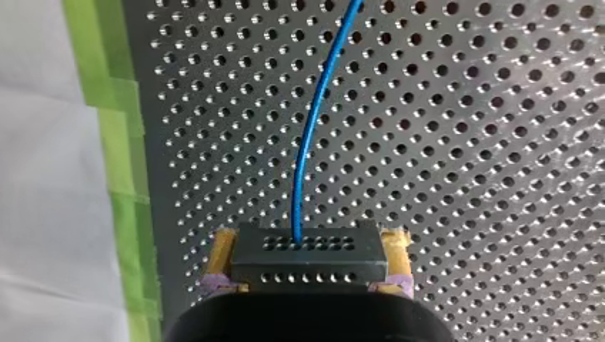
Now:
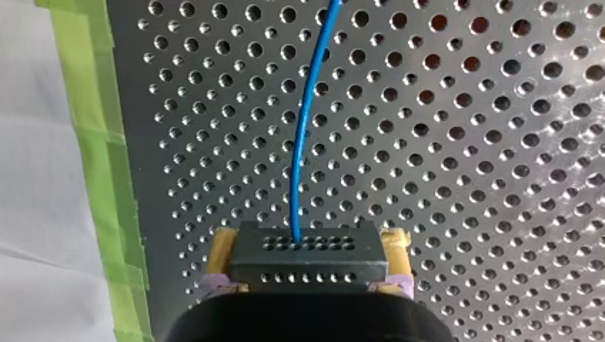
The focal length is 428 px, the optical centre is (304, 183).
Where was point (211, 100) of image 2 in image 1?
[217, 171]
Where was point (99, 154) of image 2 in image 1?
[126, 211]
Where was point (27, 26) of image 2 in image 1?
[75, 118]
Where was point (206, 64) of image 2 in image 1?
[213, 147]
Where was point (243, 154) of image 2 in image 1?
[241, 210]
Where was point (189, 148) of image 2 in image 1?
[198, 206]
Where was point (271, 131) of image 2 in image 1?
[262, 193]
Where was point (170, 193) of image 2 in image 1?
[183, 239]
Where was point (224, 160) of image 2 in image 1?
[226, 214]
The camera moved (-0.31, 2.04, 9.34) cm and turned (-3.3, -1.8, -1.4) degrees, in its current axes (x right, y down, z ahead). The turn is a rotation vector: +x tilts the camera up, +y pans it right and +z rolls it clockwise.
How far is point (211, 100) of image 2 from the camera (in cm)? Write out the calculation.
Same point in image 1: (217, 171)
Lens distortion: small
With the camera's turn undone = (217, 171) rotated by (3.3, 1.8, 1.4) degrees = (231, 144)
Shift in y = 144 − 100 = 44 px
Pixels from centre = 144 − 183 = -39 px
Depth = (focal length × move down − pixels from centre × move ahead) ÷ shift = (428 × 2.04 − (-39) × 9.34) ÷ 44 = (873.12 − (-364.26)) ÷ 44 = 1237.38 ÷ 44 = 28.1 cm
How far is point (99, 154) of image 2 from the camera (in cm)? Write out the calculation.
Same point in image 1: (126, 211)
Lens distortion: small
With the camera's turn undone = (126, 211) rotated by (3.3, 1.8, 1.4) degrees = (142, 182)
Shift in x = 142 − 99 = 43 px
Pixels from centre = 142 − 304 = -162 px
Depth = (focal length × move right − pixels from centre × move ahead) ÷ shift = (428 × (-0.31) − (-162) × 9.34) ÷ 43 = (-132.68 − (-1513.08)) ÷ 43 = 1380.4 ÷ 43 = 32.1 cm
